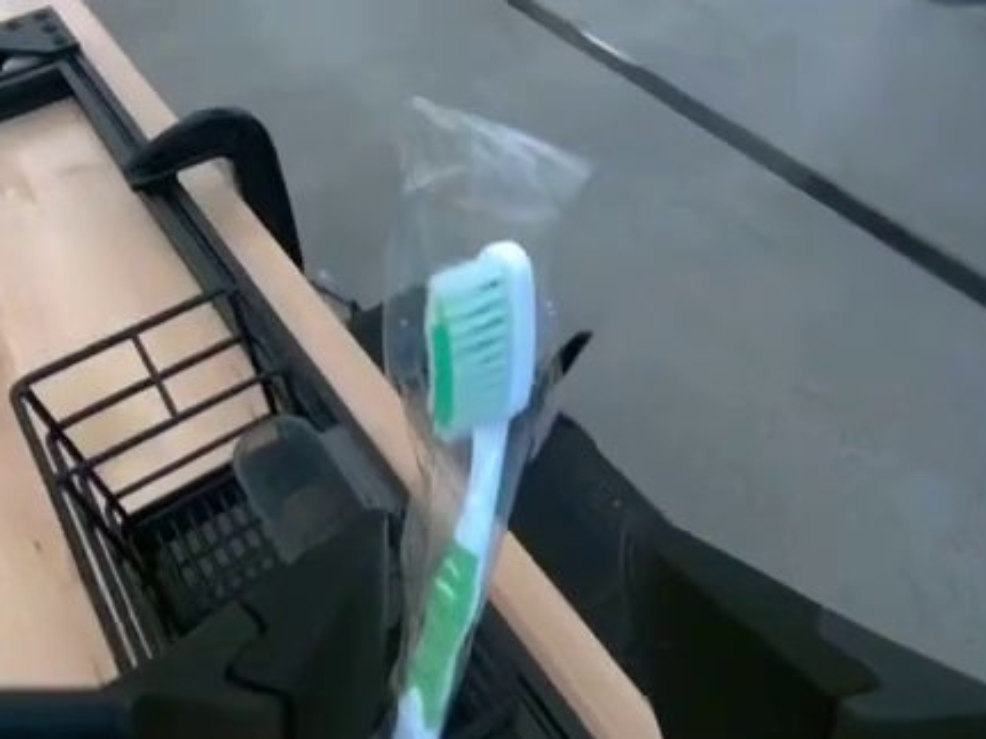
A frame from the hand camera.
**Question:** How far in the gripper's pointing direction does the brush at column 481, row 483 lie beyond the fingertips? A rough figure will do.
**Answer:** Approx. 0.03m.

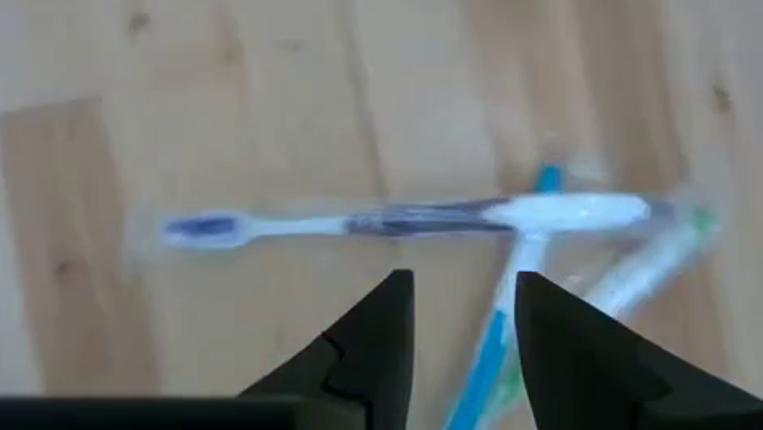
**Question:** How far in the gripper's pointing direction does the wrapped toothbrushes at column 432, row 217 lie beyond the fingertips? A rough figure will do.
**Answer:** Approx. 0.09m.

